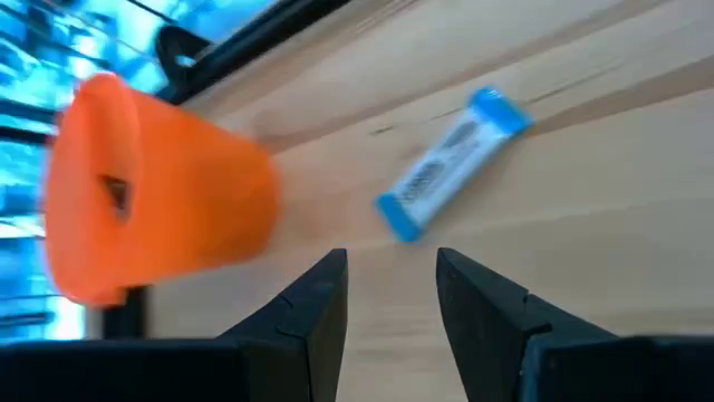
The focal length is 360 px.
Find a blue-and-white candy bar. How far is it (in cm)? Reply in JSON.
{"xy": [449, 178], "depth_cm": 20.6}
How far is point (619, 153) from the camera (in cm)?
17.0
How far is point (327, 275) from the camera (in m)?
0.085
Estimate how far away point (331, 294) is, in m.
0.075
